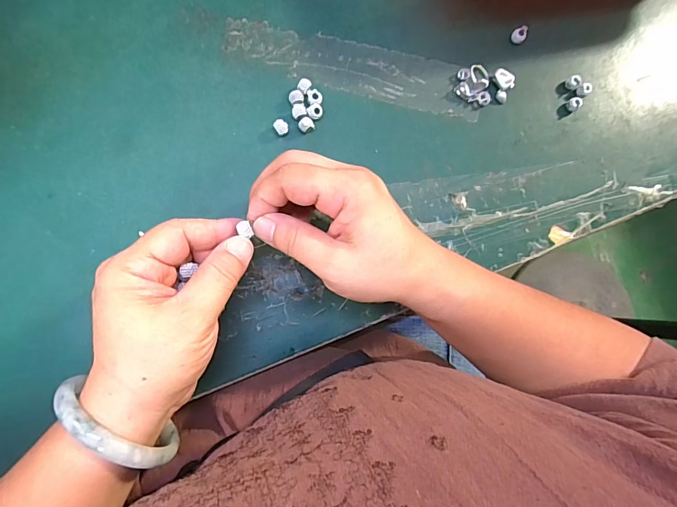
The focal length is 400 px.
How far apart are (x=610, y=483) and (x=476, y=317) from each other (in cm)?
10.0

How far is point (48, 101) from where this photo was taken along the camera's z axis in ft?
0.908

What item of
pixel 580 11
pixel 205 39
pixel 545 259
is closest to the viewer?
pixel 205 39

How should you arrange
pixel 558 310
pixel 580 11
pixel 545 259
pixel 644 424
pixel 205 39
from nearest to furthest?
pixel 644 424
pixel 558 310
pixel 205 39
pixel 580 11
pixel 545 259

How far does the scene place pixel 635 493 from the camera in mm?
146

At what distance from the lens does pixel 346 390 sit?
215 millimetres

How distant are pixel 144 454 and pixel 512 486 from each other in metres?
0.167

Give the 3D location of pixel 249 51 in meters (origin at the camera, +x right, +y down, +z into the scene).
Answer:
(-0.066, -0.150, 0.298)

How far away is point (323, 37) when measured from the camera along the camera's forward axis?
0.307 meters

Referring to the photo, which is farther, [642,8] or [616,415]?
[642,8]

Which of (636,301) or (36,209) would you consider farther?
(636,301)

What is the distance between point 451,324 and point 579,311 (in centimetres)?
9.7

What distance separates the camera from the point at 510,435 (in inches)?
6.72

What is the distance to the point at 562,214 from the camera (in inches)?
12.30

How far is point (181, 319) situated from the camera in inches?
7.67

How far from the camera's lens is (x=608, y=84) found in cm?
32.5

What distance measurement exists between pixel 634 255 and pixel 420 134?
1.117 meters

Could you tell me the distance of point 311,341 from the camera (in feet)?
0.917

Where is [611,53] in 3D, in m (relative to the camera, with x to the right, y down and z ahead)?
(0.226, -0.166, 0.334)

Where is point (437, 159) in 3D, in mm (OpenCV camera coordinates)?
(75, -72, 306)

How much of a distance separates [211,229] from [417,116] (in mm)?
181

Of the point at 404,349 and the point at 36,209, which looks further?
the point at 404,349

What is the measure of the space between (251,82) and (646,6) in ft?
1.123
